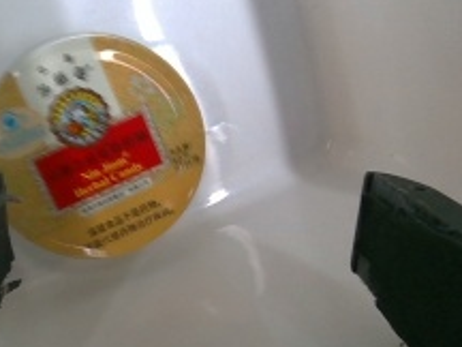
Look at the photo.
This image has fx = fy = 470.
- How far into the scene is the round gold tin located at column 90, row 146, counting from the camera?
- 13.3 cm.
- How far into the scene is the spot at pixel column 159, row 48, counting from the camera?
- 16.2 cm.
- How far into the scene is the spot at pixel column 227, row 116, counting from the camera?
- 17.7 cm.
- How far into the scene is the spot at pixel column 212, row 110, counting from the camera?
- 17.4 cm.
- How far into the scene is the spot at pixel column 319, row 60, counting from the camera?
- 18.5 cm.
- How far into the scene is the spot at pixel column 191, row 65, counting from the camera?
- 16.7 cm.
